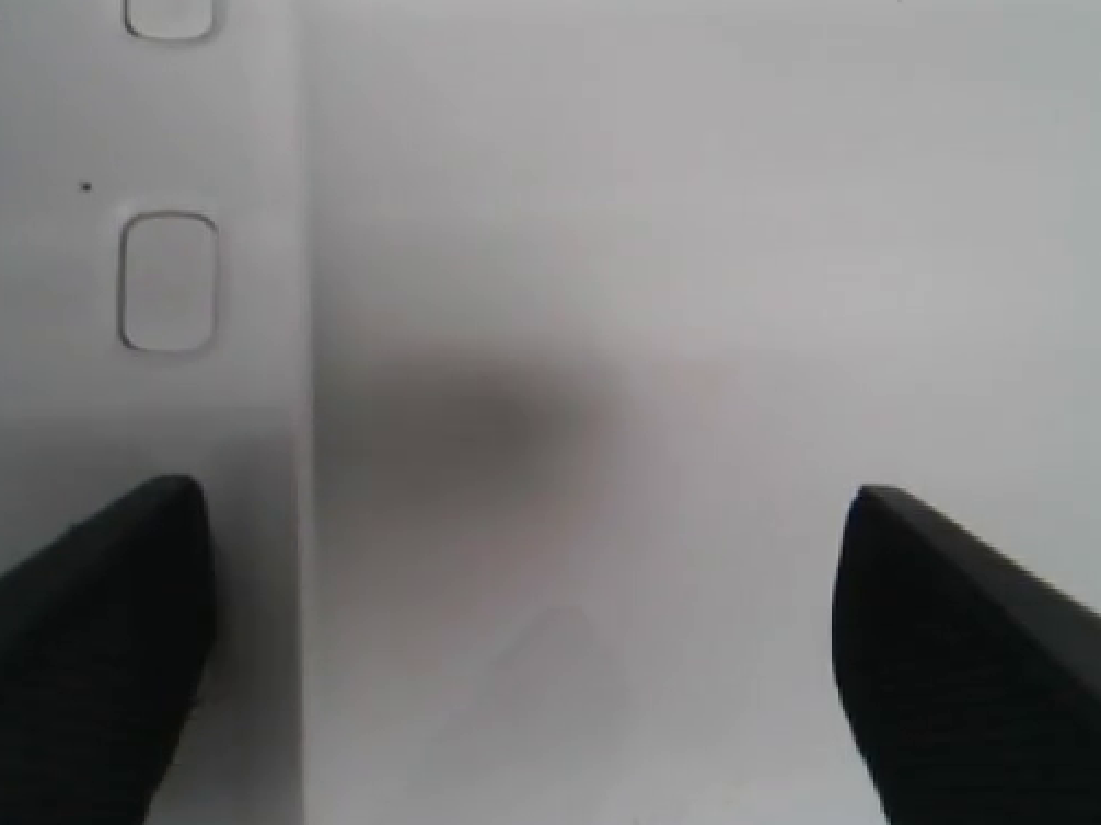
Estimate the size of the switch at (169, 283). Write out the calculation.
Real size ≈ 1.7 cm
Opposite edges: (169, 213), (169, 351)
Apparent size = 351 − 213 = 138 px
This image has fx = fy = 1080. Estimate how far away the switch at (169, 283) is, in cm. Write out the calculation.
Depth = focal length × real size ÷ apparent size = 1080 × 1.7 ÷ 138 = 13.3 cm
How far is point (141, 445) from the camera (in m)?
0.124
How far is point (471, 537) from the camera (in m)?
0.152
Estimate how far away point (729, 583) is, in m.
0.155
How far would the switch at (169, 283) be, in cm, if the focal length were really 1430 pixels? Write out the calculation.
Depth = focal length × real size ÷ apparent size = 1430 × 1.7 ÷ 138 = 17.6 cm
